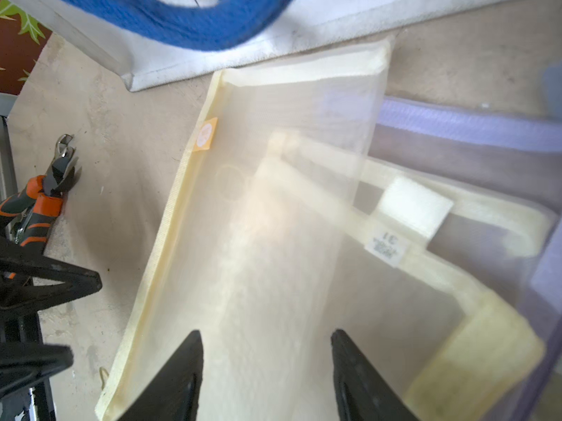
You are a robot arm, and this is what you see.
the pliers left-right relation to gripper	left
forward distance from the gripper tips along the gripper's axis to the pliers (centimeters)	15.4
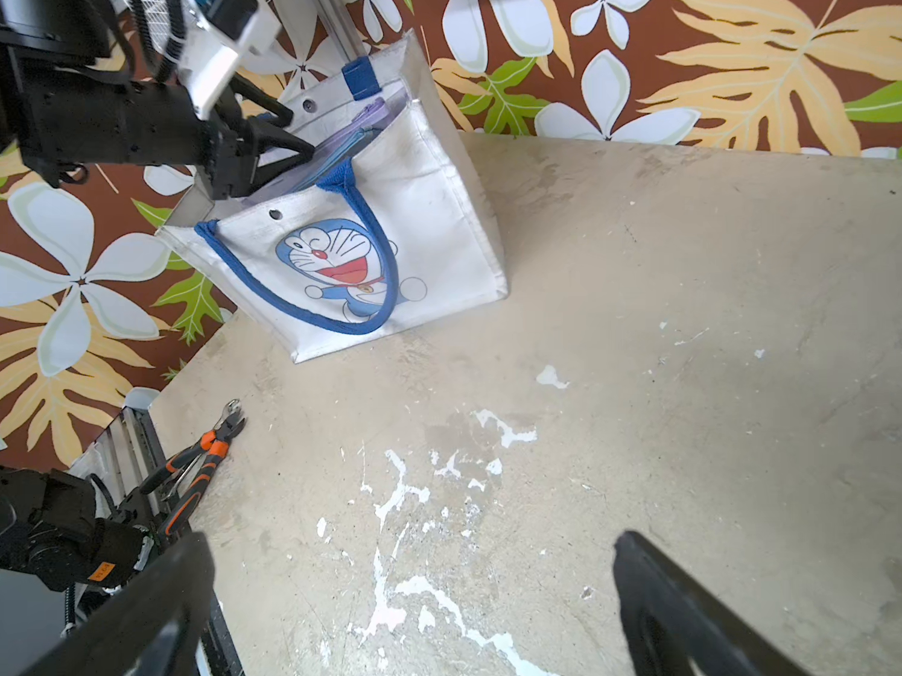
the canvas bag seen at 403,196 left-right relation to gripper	left
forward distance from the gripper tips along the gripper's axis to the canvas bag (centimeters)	33.0
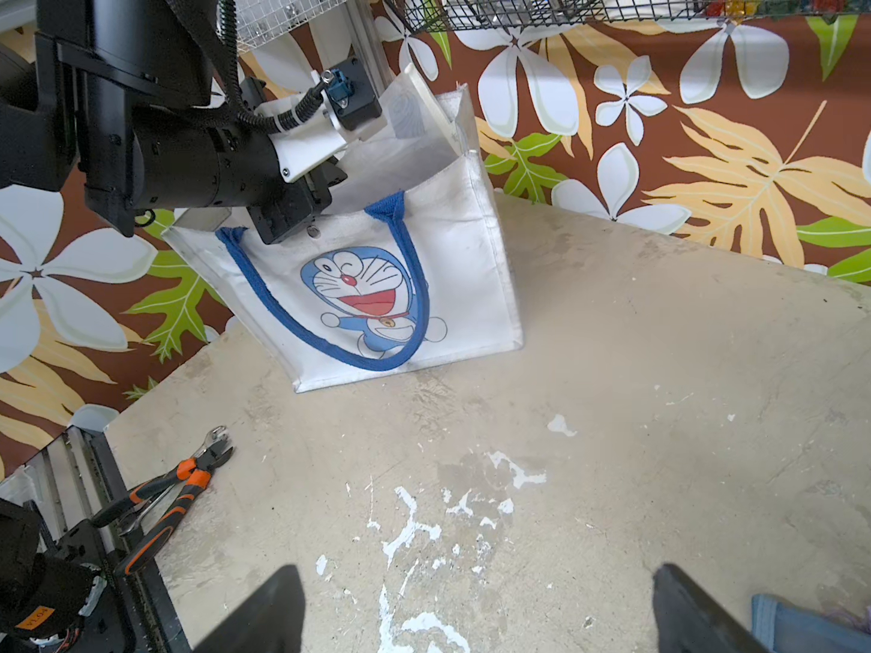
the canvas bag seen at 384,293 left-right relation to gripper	left
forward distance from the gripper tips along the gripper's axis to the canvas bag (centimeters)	36.1
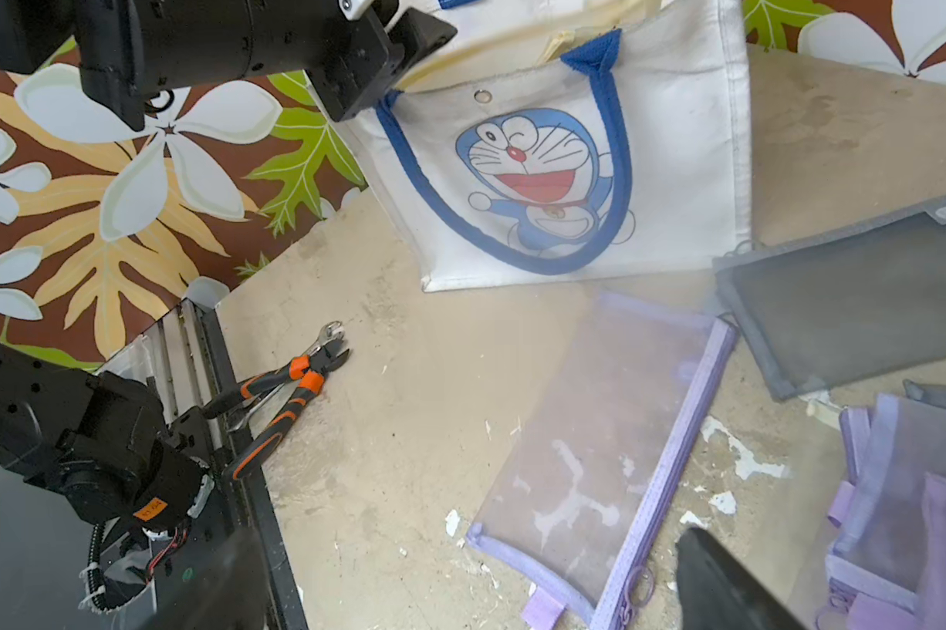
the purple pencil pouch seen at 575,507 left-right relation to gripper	right
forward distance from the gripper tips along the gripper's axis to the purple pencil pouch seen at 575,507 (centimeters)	19.8
